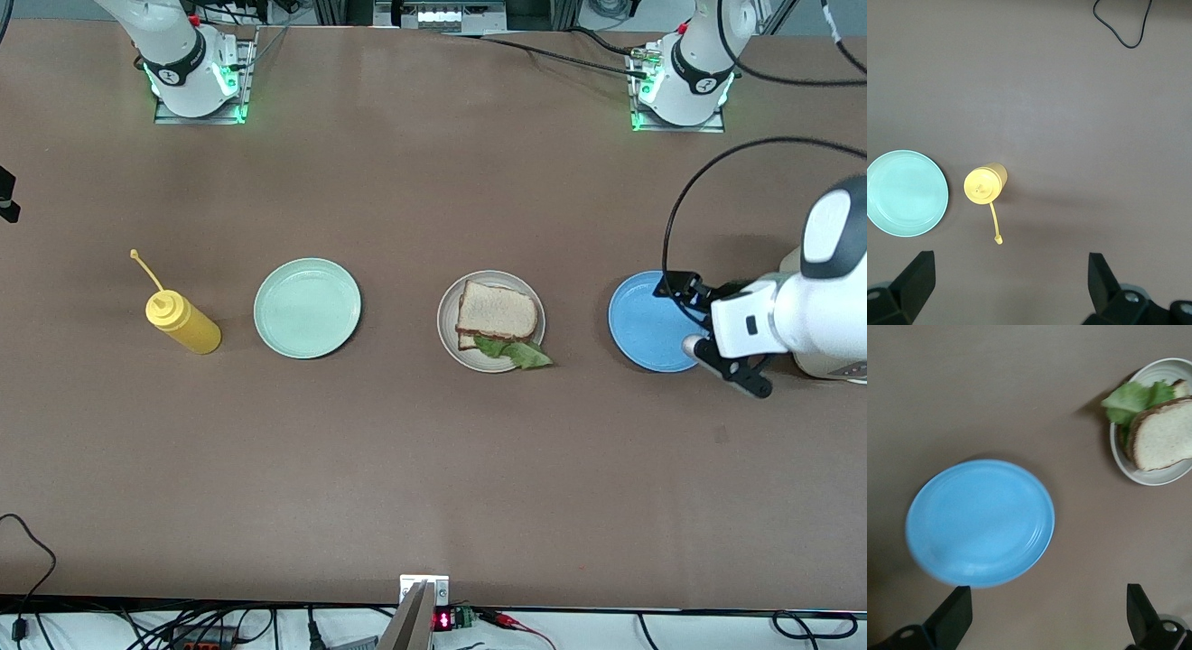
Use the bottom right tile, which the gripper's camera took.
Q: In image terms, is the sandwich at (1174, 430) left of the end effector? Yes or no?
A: No
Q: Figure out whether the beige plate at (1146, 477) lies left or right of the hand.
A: Right
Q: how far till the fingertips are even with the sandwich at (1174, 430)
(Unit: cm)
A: 23.6 centimetres
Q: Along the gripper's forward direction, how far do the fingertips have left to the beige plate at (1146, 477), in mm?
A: 296 millimetres
